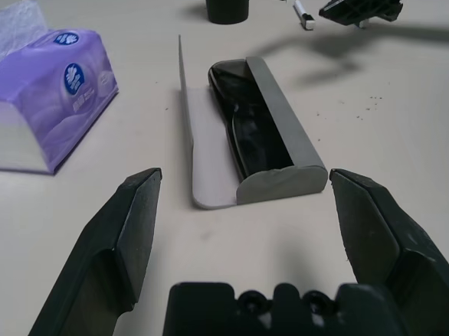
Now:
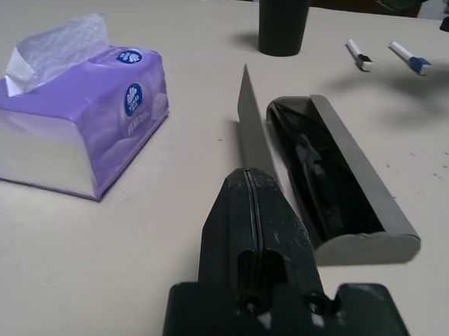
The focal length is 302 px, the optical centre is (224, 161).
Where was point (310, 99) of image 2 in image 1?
[246, 61]
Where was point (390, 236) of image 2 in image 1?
[297, 168]
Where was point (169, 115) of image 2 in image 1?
[119, 91]
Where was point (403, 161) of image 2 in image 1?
[331, 109]
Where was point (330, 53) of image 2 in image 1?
[277, 15]
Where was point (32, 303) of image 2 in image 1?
out of view
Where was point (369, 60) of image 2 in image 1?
[312, 18]
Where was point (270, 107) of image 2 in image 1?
[209, 72]
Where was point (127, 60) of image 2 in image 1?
[64, 42]
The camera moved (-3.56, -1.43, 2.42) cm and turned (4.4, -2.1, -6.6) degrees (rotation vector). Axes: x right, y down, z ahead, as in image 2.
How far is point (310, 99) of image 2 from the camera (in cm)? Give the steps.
Match in image 1: (246, 61)
Lens distortion: small
With the camera's turn undone = (246, 61) rotated by (-4.4, 2.1, 6.6) degrees = (266, 89)
Shift in x = 266 - 310 = -44 px
Pixels from centre = 266 - 224 = 42 px
Depth = (focal length * move right - pixels from centre * move ahead) / shift = (302 * (-3.56) - 42 * 2.42) / (-44) = (-1075.12 - 101.64) / (-44) = -1176.76 / (-44) = 26.7 cm
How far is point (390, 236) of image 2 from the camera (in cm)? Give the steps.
Match in image 1: (297, 168)
Lens distortion: small
With the camera's turn undone = (297, 168) rotated by (-4.4, 2.1, 6.6) degrees = (307, 201)
Shift in x = 307 - 390 = -83 px
Pixels from centre = 307 - 224 = 83 px
Depth = (focal length * move right - pixels from centre * move ahead) / shift = (302 * (-3.56) - 83 * 2.42) / (-83) = (-1075.12 - 200.86) / (-83) = -1275.98 / (-83) = 15.4 cm
